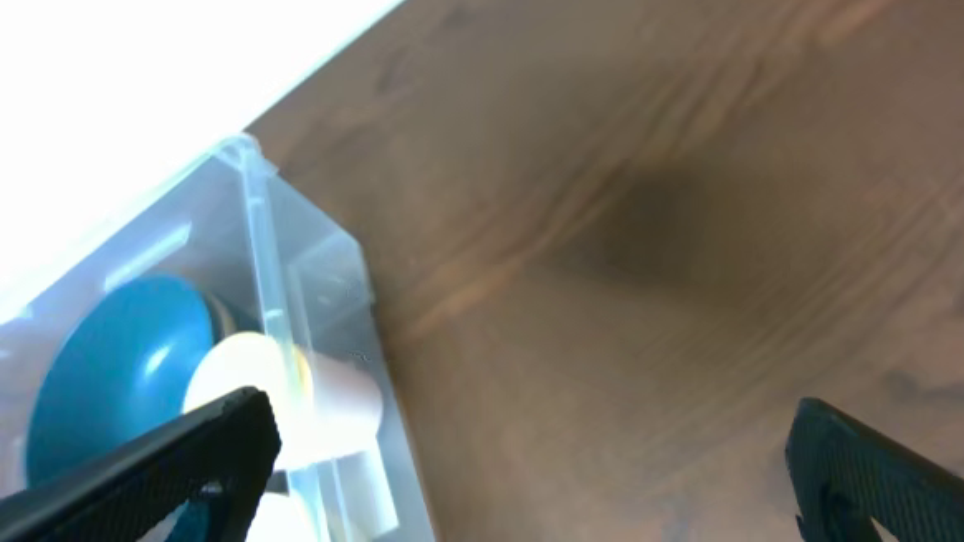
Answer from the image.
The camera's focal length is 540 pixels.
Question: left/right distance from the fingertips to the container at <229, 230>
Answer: 22.0 cm to the left.

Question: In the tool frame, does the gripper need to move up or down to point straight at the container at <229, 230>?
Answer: To aim directly at the container at <229, 230>, the end effector must shift, in its own frame, down.

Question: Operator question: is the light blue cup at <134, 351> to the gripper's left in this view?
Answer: yep

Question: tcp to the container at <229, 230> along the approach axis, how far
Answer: Something like 28.8 cm.

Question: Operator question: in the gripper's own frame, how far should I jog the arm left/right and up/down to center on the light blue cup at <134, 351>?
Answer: Shift 30.0 cm to the left and 17.4 cm down.

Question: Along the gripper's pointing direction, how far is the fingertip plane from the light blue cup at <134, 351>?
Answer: Still 26.2 cm.

